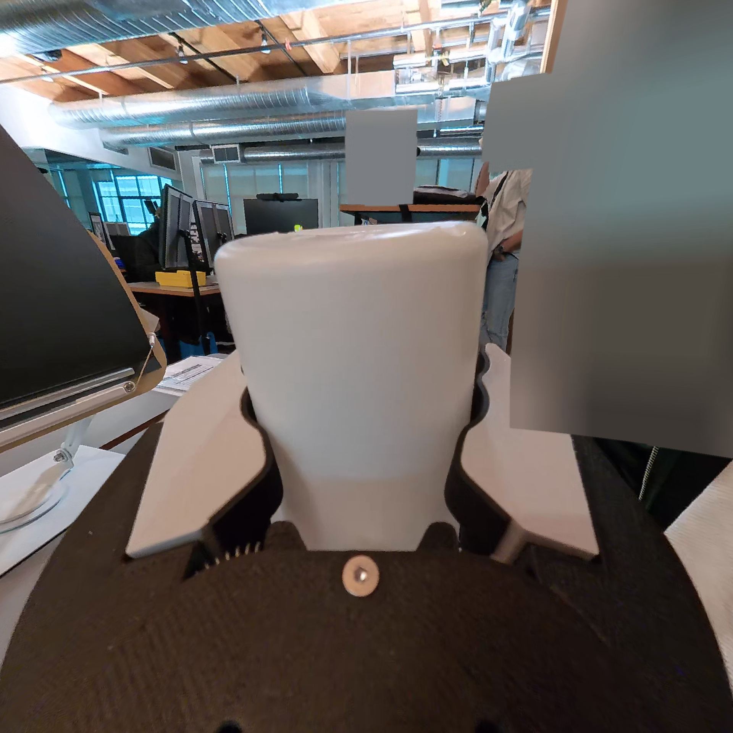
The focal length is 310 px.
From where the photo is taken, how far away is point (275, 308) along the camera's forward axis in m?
0.067

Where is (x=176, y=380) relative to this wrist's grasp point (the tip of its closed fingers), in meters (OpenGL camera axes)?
(-0.448, -0.042, -0.584)

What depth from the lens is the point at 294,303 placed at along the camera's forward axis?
0.065m

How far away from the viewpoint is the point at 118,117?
4.843 meters

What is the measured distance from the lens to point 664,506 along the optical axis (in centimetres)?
30.1

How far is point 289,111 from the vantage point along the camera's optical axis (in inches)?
173.58

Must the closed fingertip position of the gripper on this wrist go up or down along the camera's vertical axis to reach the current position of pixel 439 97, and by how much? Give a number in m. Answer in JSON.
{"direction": "up", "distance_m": 3.434}

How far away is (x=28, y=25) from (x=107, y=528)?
460.8 cm

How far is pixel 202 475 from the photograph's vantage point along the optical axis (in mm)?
71

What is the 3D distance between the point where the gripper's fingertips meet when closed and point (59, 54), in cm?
526.6

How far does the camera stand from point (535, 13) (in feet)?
9.022

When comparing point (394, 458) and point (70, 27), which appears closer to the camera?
point (394, 458)

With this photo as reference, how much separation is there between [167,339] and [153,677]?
2.879 metres

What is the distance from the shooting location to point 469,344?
79 millimetres

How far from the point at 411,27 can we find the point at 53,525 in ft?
14.325

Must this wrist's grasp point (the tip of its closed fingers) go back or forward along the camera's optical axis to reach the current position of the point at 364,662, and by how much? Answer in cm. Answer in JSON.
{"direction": "back", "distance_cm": 10.3}

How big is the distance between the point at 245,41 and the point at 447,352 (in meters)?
5.876

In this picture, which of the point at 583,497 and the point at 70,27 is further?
the point at 70,27

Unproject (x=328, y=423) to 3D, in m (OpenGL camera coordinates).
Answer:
(-0.010, -0.014, -0.078)

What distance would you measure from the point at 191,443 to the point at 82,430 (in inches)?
18.24

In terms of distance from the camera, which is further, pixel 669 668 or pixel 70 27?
pixel 70 27

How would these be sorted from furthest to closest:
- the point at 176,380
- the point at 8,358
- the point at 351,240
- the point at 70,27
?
the point at 70,27
the point at 176,380
the point at 8,358
the point at 351,240

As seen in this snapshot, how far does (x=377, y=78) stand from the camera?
12.780 ft

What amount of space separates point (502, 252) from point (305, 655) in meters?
1.846

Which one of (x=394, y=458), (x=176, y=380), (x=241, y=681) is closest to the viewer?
(x=241, y=681)

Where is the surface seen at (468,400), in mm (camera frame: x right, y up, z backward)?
(30, -10, -90)

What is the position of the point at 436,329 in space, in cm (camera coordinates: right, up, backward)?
(1.6, 0.8, -7.1)
